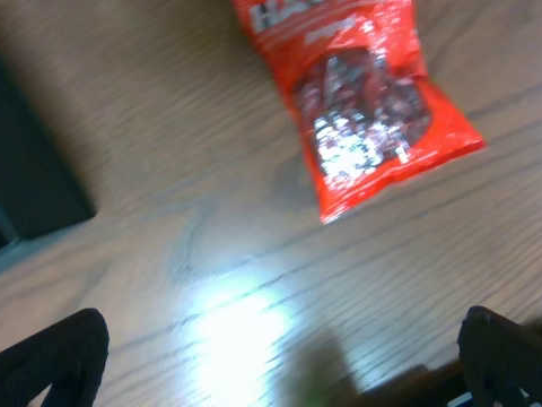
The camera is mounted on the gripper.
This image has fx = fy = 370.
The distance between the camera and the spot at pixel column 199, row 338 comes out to 272 millimetres.
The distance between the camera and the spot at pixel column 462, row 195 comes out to 261 millimetres.
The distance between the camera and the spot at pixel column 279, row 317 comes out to 271 millimetres.
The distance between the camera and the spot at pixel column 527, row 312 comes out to 273 millimetres.
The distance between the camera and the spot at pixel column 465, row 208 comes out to 262 millimetres.
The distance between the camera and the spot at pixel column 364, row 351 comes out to 275 millimetres.
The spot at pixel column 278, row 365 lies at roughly 276 millimetres from the camera.
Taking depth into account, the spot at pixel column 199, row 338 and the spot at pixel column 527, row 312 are 250 millimetres apart.
